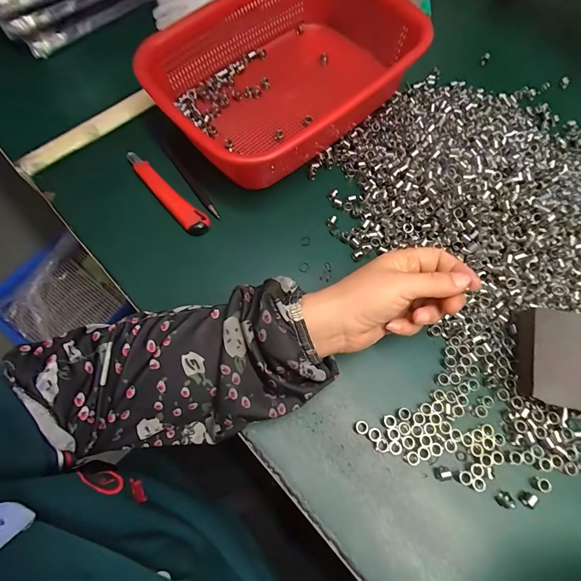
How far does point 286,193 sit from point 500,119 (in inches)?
10.69

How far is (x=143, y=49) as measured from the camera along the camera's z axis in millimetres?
373

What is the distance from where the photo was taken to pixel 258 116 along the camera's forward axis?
446 millimetres

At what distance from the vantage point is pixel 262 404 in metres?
0.261

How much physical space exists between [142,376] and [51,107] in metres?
0.693

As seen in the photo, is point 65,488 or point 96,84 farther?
point 96,84

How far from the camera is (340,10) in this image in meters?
0.491

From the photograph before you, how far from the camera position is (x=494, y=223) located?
33.7cm

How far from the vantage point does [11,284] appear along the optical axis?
953mm

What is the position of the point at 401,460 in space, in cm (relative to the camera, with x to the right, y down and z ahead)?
(9.2, 14.1, 28.7)

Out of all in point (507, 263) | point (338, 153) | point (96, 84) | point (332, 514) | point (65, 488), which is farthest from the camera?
point (96, 84)

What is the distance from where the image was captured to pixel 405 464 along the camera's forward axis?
0.286 meters

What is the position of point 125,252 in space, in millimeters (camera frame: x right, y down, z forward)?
(-196, -45, 412)

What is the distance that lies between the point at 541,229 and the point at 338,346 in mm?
236

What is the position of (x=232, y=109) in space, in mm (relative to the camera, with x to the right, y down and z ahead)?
(-72, -222, 425)

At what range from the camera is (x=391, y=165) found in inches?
14.78

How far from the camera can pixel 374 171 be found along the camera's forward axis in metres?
0.383

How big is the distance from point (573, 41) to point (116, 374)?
86.4 centimetres

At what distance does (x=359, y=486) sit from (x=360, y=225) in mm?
241

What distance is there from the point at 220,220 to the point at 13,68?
53.6cm

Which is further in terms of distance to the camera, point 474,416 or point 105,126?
point 105,126

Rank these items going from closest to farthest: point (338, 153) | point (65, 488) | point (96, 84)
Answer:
1. point (65, 488)
2. point (338, 153)
3. point (96, 84)

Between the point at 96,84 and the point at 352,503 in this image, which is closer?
the point at 352,503
